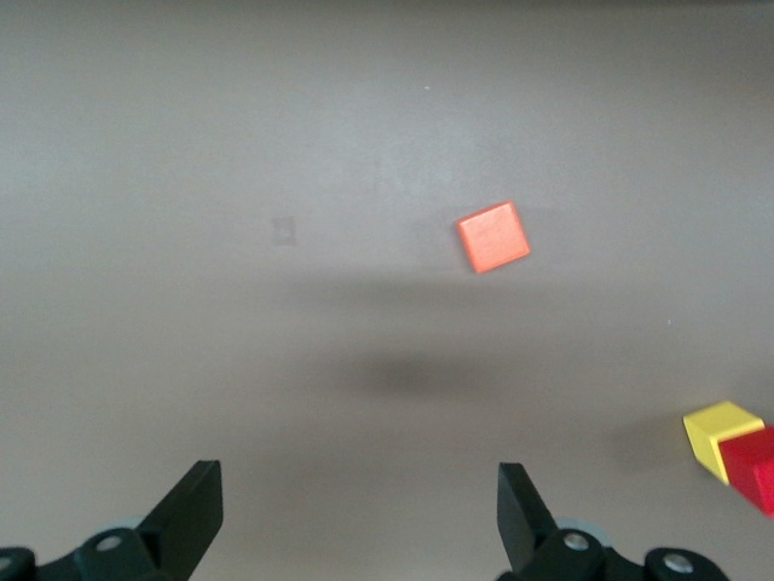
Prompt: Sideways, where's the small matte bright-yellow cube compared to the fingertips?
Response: Looks like 331 mm right.

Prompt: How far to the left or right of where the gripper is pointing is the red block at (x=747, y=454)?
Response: Around 321 mm right.

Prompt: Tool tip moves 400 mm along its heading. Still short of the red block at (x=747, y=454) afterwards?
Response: no

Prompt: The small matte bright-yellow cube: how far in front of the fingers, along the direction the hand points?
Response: Approximately 278 mm.

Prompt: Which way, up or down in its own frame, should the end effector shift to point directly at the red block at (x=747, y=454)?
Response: Go down.

